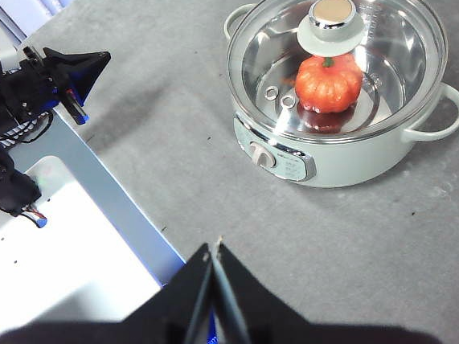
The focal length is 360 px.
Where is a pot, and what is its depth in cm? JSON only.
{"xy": [327, 162], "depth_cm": 40.7}
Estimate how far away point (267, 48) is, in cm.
50.4
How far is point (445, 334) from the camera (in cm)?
39.6
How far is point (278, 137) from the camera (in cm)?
39.6
